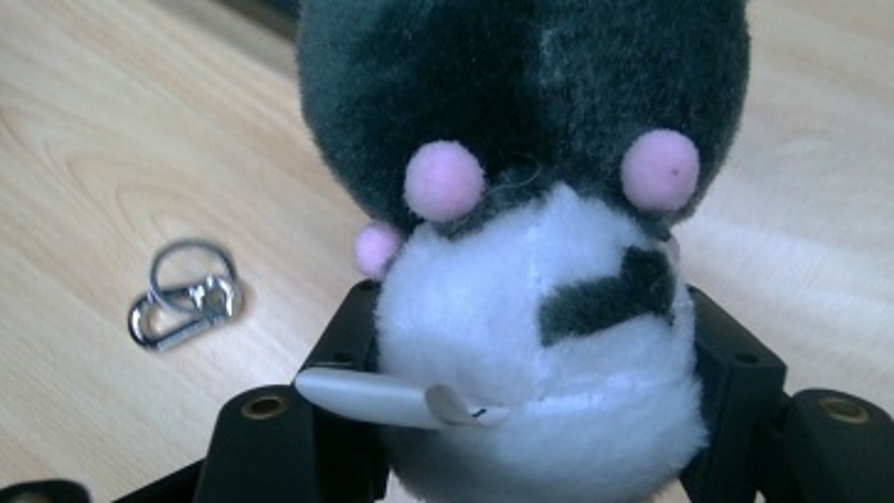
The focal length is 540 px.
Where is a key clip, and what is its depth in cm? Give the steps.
Position in the image: (200, 302)
Opposite edges: (129, 314), (233, 267)
Size in pixels = √((233 - 129)² + (314 - 267)²) = 114 px
Actual size ≈ 4.7 cm
Depth = focal length × actual size / size in pixels = 540 × 4.7 / 114 = 22.3 cm
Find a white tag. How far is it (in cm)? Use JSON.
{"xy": [341, 388], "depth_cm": 6.8}
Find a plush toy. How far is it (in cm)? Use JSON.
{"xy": [523, 122], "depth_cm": 6.4}
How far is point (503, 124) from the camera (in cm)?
6.5
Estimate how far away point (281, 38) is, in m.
0.226
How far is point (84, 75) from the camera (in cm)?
23.7
